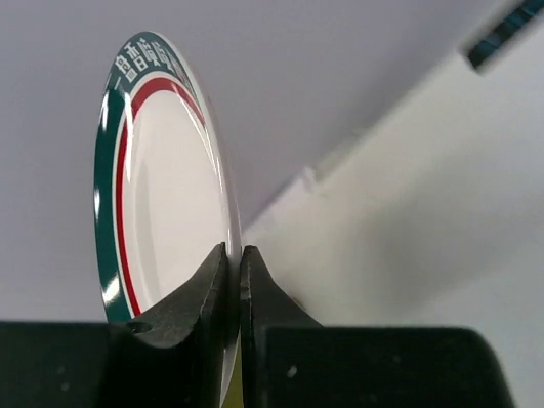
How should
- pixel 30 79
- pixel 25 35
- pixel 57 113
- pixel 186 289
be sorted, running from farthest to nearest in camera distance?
1. pixel 57 113
2. pixel 30 79
3. pixel 25 35
4. pixel 186 289

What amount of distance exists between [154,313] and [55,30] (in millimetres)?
362

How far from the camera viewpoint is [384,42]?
404 millimetres

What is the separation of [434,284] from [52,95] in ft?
1.320

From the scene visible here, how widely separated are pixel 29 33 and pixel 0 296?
0.625 m

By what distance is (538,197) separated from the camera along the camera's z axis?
25.8 centimetres

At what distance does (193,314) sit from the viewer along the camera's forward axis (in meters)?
0.082

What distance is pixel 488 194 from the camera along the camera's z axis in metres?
0.289

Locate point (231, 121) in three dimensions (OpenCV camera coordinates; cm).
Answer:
(-4.8, -9.6, 46.7)

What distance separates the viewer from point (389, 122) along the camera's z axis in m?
0.400

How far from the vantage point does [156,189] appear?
0.233m

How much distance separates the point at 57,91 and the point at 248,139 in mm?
216

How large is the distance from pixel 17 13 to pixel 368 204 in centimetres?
35.8

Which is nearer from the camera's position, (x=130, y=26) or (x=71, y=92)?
(x=130, y=26)

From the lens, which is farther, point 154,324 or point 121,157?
point 121,157

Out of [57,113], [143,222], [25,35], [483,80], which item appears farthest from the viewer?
[57,113]

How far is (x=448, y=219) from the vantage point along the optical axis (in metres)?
0.313

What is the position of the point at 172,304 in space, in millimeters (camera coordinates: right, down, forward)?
(-22, 22, 87)

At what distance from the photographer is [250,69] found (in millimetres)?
411

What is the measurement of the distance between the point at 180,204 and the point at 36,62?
274 mm

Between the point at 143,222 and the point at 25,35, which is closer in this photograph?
the point at 143,222

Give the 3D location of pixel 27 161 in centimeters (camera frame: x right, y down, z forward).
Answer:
(-29.9, -5.2, 47.4)

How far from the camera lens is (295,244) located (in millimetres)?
506
